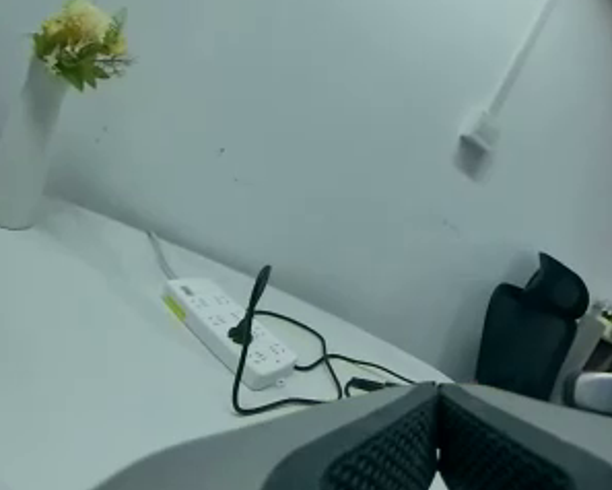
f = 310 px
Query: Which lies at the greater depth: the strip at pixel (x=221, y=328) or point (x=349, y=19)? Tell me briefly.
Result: I think point (x=349, y=19).
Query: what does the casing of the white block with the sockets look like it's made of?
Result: hard white plastic
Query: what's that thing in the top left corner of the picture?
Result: it's a bunch of yellowish flowers with green leaves in a tall white vase.
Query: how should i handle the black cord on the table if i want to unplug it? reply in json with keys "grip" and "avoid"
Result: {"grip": "hold the plug body firmly and pull it straight out of the socket", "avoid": "yanking on the cord or touching the metal prongs"}
